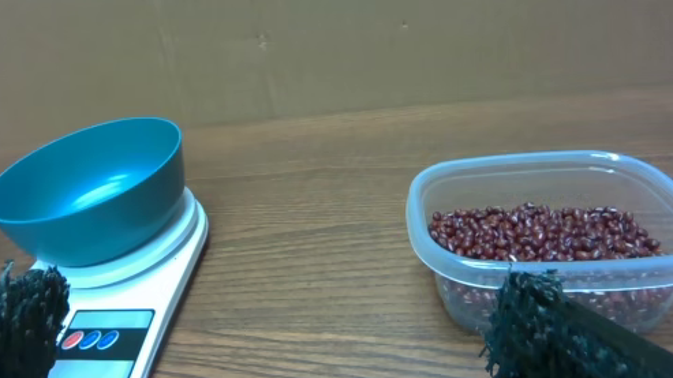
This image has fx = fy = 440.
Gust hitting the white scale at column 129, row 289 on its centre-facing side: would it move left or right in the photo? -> left
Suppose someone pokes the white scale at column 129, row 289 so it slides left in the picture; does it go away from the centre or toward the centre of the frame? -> away from the centre
